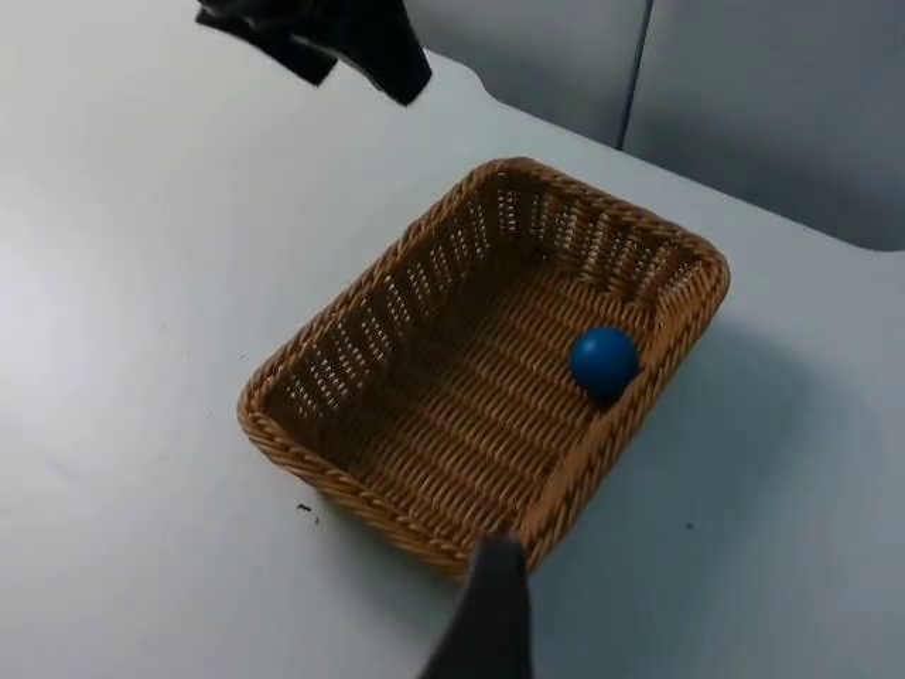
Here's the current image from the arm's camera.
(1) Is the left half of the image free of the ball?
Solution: Yes.
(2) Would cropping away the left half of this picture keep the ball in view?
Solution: Yes.
